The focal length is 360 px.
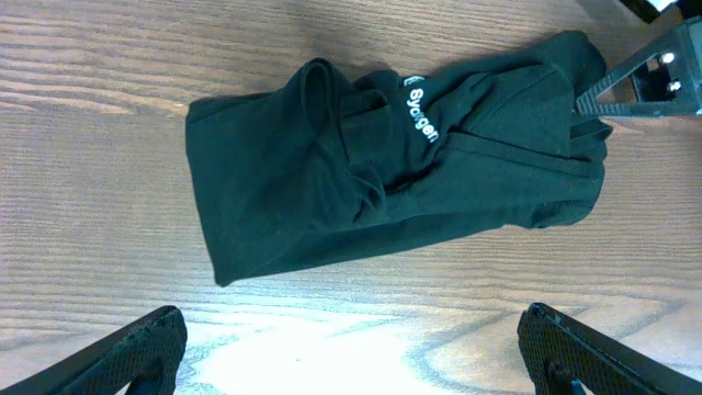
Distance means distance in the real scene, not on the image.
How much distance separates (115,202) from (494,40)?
0.390 m

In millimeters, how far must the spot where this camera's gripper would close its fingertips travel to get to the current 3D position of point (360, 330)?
235

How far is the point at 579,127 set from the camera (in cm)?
35.8

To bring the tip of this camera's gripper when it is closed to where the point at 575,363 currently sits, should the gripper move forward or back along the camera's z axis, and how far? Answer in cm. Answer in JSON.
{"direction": "back", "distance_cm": 2.2}

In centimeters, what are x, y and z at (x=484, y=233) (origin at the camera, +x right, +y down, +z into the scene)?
(12.6, 3.4, 34.3)

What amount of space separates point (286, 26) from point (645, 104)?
1.025ft

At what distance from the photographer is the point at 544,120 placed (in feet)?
1.106

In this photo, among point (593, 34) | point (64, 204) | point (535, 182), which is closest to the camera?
point (64, 204)

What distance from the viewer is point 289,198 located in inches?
11.82

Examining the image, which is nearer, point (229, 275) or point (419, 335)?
point (229, 275)

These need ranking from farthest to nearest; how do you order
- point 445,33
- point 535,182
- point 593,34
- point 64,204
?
point 593,34, point 445,33, point 535,182, point 64,204

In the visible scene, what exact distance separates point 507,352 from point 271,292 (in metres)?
0.226

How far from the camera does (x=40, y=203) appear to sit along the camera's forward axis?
0.938 feet

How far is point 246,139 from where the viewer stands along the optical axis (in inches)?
12.06

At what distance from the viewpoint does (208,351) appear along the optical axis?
0.294 metres

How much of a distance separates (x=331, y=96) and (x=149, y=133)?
0.160 m

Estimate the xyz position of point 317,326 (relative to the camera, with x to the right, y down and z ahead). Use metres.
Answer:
(-0.032, 0.112, 0.310)

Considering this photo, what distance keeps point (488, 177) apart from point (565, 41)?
0.170 m

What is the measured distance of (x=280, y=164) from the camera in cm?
30.4

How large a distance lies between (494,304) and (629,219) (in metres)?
0.176

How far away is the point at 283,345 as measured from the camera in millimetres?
304

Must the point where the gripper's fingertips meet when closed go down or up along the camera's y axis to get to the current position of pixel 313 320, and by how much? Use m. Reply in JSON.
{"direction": "down", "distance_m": 0.073}

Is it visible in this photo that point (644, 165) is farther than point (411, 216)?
Yes

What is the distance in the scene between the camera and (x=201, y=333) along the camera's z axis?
294 mm

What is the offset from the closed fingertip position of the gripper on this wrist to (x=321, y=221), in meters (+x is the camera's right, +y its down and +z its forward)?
(-0.026, -0.014, 0.206)

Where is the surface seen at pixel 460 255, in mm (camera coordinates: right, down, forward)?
(101, 54, 337)

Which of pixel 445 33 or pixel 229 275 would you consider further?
pixel 445 33
